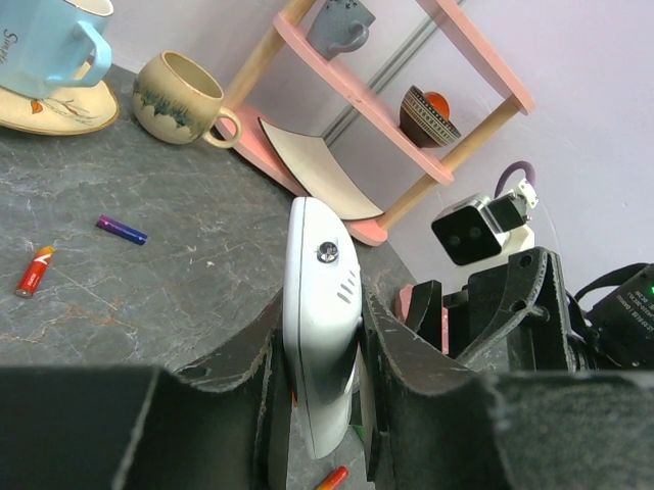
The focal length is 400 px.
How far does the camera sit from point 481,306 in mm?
251

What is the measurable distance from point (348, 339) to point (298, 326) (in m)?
0.015

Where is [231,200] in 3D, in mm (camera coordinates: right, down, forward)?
(-136, -60, 535)

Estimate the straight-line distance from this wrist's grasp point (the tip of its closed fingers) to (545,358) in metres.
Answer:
0.131

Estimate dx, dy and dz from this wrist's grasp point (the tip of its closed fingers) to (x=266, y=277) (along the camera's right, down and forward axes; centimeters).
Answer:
(-7.7, 1.8, 32.7)

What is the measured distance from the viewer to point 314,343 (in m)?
0.096

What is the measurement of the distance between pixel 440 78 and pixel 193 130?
578mm

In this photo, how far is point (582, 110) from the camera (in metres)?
0.703

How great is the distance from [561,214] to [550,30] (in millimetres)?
342

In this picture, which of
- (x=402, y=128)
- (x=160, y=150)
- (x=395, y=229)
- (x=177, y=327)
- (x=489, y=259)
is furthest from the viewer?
(x=395, y=229)

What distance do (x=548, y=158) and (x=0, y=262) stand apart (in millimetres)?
792

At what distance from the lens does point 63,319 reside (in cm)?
28.0

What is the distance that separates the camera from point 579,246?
705 mm

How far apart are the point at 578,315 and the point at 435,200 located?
597 mm

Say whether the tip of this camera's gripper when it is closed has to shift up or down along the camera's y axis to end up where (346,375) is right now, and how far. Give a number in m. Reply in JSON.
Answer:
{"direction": "down", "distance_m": 0.018}

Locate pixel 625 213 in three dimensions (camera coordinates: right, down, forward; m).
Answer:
(0.494, -0.054, 0.669)

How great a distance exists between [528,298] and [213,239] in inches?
13.57

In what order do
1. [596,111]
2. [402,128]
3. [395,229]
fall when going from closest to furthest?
[402,128] → [596,111] → [395,229]

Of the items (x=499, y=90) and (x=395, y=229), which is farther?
(x=395, y=229)

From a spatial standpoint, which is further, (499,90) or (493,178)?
(493,178)

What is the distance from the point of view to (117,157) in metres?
0.431

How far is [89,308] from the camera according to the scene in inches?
11.75

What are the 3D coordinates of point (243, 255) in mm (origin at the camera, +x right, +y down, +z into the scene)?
(-106, 12, 473)

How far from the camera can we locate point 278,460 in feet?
0.303

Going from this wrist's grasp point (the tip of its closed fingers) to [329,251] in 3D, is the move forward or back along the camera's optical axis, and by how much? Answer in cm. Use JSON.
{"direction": "back", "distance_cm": 4.9}

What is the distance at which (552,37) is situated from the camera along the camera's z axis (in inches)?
28.64

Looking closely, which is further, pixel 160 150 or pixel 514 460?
pixel 160 150
